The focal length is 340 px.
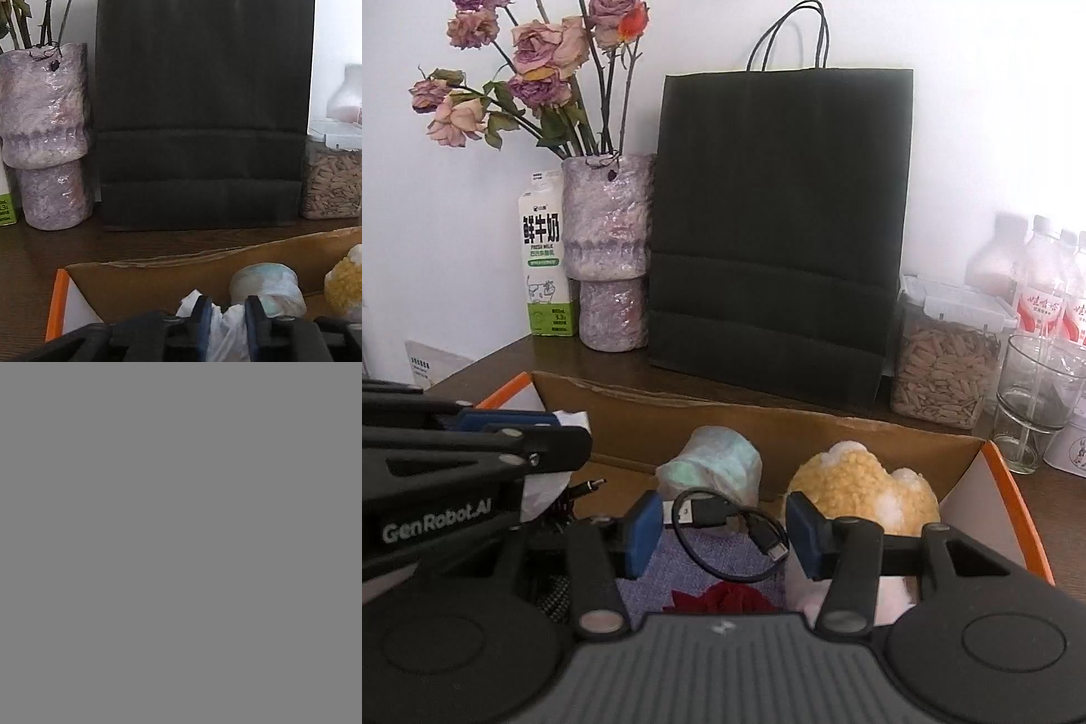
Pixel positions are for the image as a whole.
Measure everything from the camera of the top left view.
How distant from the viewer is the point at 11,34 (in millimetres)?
335

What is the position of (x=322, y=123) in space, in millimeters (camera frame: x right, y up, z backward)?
(202, 88, -459)

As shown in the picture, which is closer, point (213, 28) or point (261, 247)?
point (261, 247)

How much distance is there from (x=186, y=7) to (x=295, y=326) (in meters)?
0.36

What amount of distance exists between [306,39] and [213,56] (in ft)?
0.35

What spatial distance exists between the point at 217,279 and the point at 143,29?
0.28 meters

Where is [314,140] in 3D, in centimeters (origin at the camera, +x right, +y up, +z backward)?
(16.4, 5.3, -39.8)

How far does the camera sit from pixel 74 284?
0.788 feet

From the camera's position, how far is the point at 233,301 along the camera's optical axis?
24.2cm

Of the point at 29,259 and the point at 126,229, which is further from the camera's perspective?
the point at 126,229

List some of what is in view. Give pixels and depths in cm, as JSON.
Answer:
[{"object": "crumpled white tissue", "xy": [228, 352], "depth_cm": 11.9}, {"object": "seed jar", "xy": [337, 176], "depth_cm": 41.6}, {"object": "open cardboard box", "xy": [187, 264], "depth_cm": 25.6}, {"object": "black paper bag", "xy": [205, 98], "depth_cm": 38.7}]

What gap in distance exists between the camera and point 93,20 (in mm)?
439

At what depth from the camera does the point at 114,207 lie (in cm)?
42.7

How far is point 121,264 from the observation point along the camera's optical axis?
0.25 m

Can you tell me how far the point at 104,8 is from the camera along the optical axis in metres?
0.35

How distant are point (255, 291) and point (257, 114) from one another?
0.23m

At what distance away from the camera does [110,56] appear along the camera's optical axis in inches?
14.56

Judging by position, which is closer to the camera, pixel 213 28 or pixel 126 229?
pixel 213 28
